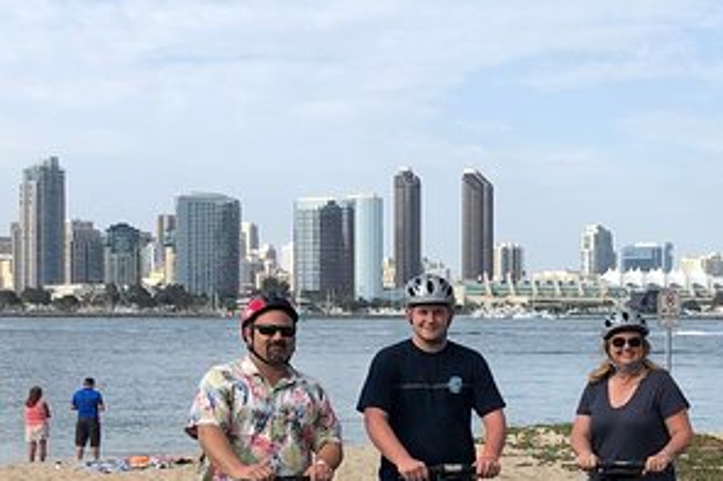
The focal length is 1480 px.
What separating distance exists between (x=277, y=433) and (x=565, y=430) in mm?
23230

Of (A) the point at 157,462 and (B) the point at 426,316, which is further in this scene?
(A) the point at 157,462

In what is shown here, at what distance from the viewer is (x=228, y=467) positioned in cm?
541

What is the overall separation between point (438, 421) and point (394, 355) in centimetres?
33

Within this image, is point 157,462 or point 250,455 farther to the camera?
point 157,462

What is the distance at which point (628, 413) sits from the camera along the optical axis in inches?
248

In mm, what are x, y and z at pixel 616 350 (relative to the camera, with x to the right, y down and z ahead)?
(1114, 480, 6392)

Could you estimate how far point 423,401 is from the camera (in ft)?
19.9

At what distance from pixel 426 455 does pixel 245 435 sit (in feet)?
2.75

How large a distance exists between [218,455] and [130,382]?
210 ft

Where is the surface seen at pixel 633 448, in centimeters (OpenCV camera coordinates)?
(117, 90, 627)

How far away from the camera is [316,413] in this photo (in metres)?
5.69

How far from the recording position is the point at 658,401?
20.6ft

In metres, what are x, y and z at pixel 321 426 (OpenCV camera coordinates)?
(-0.15, 0.72, 5.71)

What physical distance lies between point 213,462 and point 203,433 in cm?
11

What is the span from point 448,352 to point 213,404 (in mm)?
1132

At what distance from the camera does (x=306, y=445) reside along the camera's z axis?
18.6ft

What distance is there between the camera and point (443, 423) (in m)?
6.03

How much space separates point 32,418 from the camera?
28.9 meters

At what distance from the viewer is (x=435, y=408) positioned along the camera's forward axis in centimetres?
606
